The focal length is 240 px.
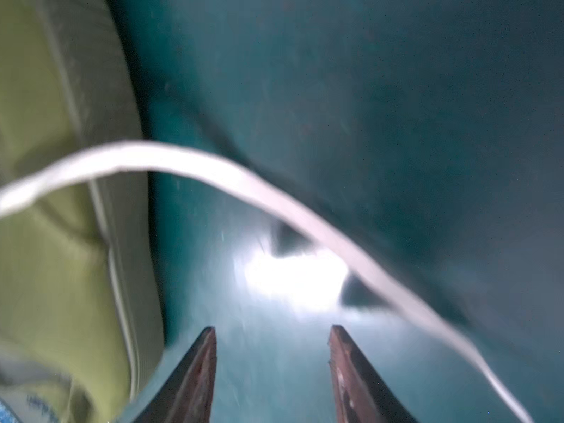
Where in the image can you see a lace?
(178, 157)

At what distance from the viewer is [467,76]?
0.234ft

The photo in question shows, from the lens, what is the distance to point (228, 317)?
5.57 inches

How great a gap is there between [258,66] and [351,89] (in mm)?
35

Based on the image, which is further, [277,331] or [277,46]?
[277,331]

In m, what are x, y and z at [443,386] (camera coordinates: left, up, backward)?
(-0.068, -0.069, -0.107)

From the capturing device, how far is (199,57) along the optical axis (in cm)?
9.5

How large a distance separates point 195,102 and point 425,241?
0.106 meters

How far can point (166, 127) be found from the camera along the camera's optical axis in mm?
112

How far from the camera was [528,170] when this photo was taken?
0.074 meters

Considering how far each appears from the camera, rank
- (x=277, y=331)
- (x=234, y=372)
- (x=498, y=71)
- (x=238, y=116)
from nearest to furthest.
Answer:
(x=498, y=71) → (x=238, y=116) → (x=277, y=331) → (x=234, y=372)

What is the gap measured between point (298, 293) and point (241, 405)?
0.110m

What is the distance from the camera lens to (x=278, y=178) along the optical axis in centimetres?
10.1

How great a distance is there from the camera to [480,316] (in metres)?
0.092

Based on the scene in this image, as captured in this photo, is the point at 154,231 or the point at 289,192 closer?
the point at 289,192

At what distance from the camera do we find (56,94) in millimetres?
69

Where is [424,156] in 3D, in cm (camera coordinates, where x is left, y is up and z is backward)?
(-4.6, 1.7, -8.1)

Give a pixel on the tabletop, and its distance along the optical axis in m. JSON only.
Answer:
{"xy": [399, 91], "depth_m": 0.078}

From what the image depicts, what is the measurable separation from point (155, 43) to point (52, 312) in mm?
126
